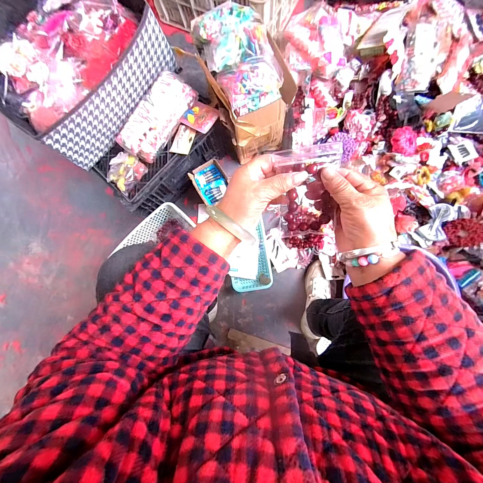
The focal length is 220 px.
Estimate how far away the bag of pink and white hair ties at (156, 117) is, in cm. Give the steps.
Opposite edges: (182, 81), (130, 154)
True size ≈ 24.0 cm
Size in pixels = √((182 - 130)² + (154 - 81)²) = 90 px
Depth = focal length · true size / size in pixels = 220 · 24.0 / 90 = 58.7 cm
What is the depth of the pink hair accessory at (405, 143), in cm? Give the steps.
Opposite edges: (405, 126), (405, 156)
True size ≈ 9.7 cm
Size in pixels = 156 - 126 = 30 px
Depth = focal length · true size / size in pixels = 220 · 9.7 / 30 = 71.1 cm
